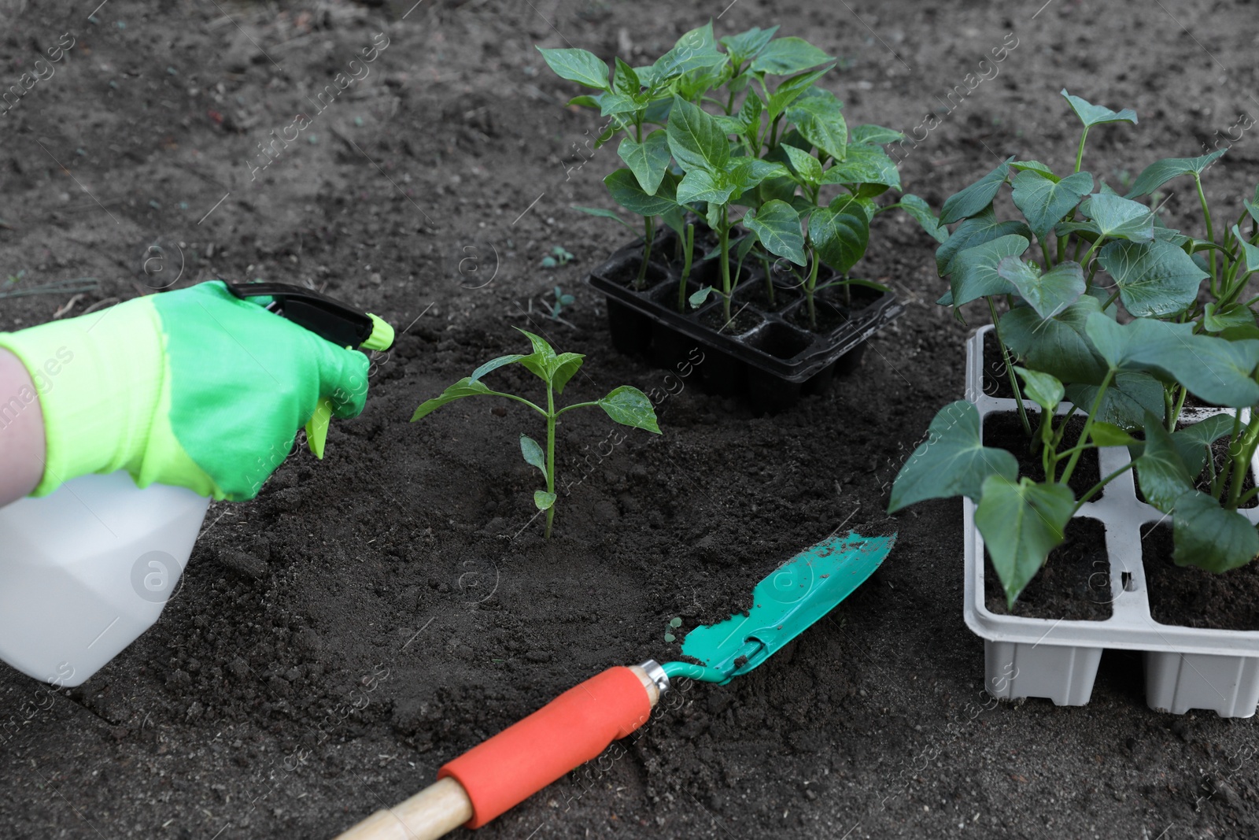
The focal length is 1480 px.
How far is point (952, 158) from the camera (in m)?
1.124
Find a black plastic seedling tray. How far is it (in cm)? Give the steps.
Pixel: (736, 344)
Endpoints: (587, 281), (859, 359)
Size in pixels = √((859 - 587)² + (359 - 281)²) = 283 px
True size ≈ 16.8 cm
Depth = focal length × true size / size in pixels = 1480 × 16.8 / 283 = 87.9 cm
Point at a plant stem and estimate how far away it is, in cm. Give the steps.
Pixel: (551, 453)
Endpoints: (549, 380), (549, 538)
Size in pixels = 538 - 380 = 158 px
True size ≈ 8.2 cm
Depth = focal length × true size / size in pixels = 1480 × 8.2 / 158 = 76.8 cm
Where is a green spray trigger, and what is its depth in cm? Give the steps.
Pixel: (326, 405)
Endpoints: (308, 446), (385, 321)
Size in pixels = √((385 - 308)² + (446 - 321)²) = 147 px
True size ≈ 7.5 cm
Depth = focal length × true size / size in pixels = 1480 × 7.5 / 147 = 75.5 cm
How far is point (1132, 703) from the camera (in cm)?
73.1
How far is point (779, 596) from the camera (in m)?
0.750
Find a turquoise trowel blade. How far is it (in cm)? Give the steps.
Pixel: (788, 602)
Endpoints: (705, 663), (894, 534)
Size in pixels = √((894 - 705)² + (663 - 534)²) = 229 px
True size ≈ 11.5 cm
Depth = focal length × true size / size in pixels = 1480 × 11.5 / 229 = 74.3 cm
